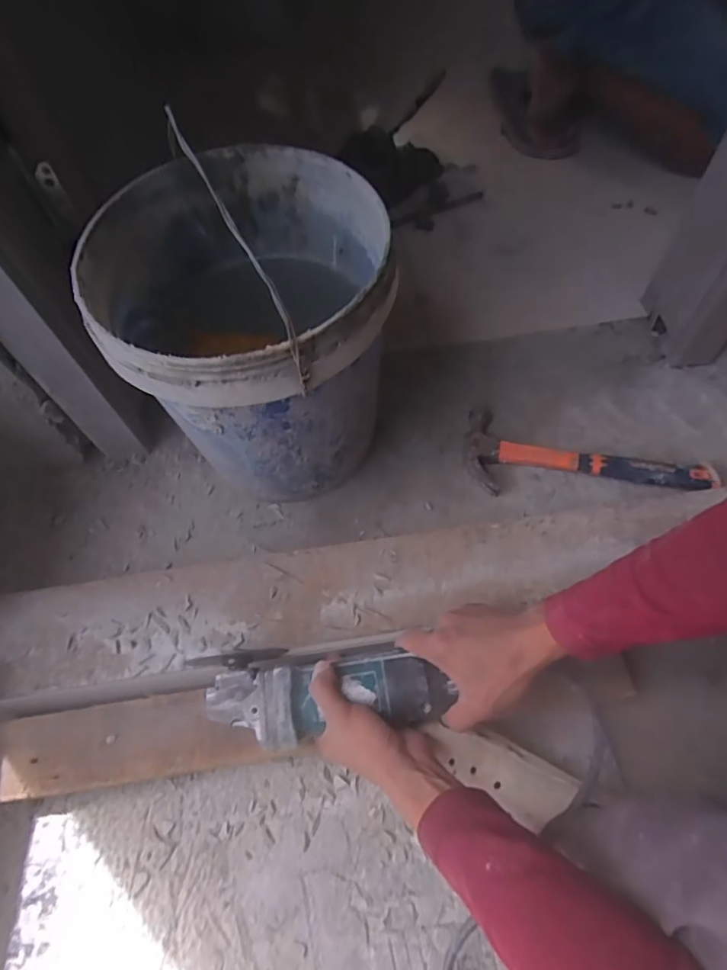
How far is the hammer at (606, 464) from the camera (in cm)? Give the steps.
Edge pixels: (468, 422), (720, 487)
Physical size across the line of sight ~ 36.2 cm
Size in the image = sqrt((720 - 468)**2 + (487 - 422)**2) = 260 px
Focal length ~ 510 px
Distance = focal length * physical size / size in the image = 510 * 36.2 / 260 = 71.0 cm
